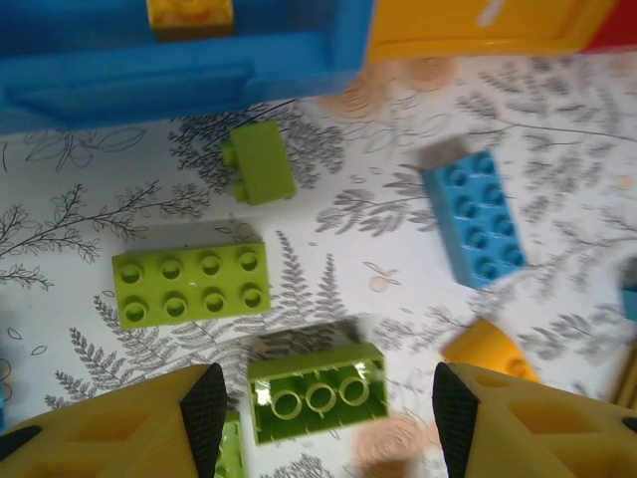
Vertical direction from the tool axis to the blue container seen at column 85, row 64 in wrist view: up
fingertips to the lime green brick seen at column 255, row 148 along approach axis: 8.5 cm
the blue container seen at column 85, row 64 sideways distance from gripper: left 7.5 cm
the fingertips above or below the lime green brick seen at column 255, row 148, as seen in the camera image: below
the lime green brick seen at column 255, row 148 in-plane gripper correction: left 2.9 cm, up 3.7 cm
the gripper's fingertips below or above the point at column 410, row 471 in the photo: above
